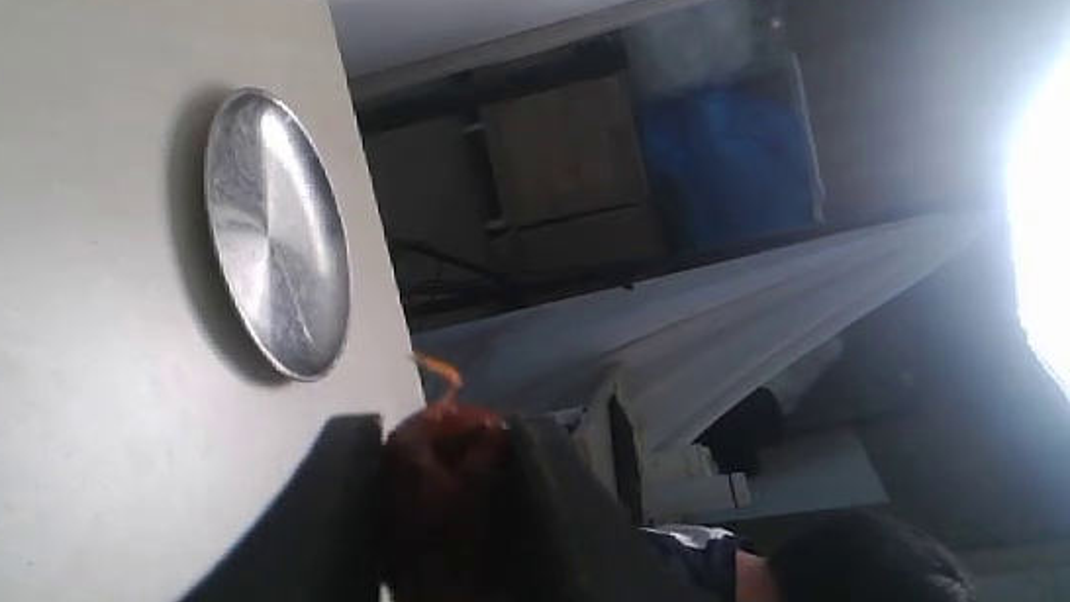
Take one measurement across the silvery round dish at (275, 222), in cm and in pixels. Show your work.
Real size ≈ 20.2 cm
Edge pixels: (239, 91), (317, 377)
Size in the image = √((317 − 239)² + (377 − 91)²) = 296 px
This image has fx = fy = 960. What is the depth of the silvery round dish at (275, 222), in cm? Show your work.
Depth = focal length × real size ÷ size in the image = 960 × 20.2 ÷ 296 = 65.5 cm
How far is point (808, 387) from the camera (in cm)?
335.3
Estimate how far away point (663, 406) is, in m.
2.214
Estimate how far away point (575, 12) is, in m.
1.403
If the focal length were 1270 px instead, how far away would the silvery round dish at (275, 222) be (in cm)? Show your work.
Depth = focal length × real size ÷ size in the image = 1270 × 20.2 ÷ 296 = 86.7 cm
